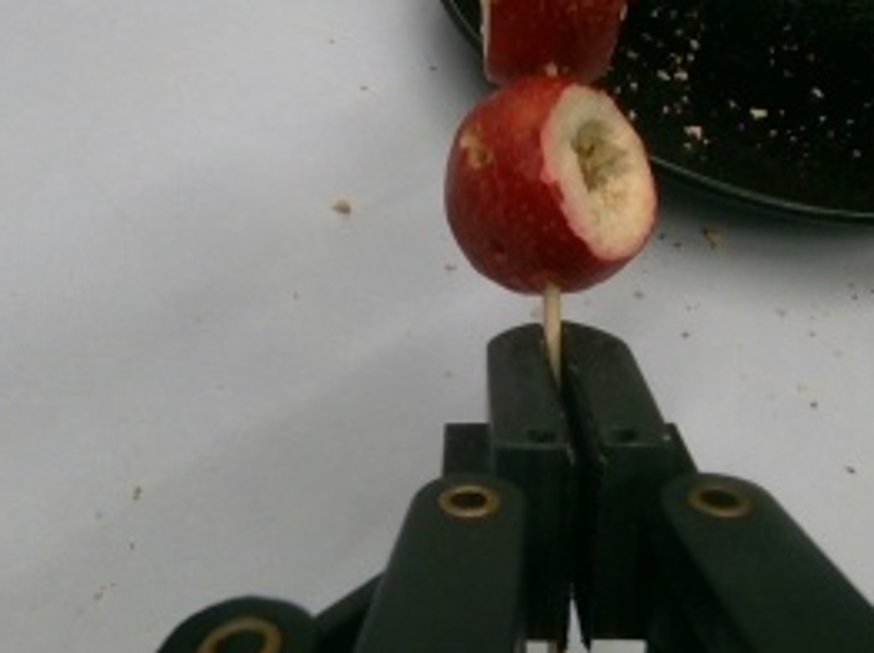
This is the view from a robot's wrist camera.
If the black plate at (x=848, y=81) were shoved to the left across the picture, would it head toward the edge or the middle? The middle
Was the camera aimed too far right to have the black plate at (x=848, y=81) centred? No
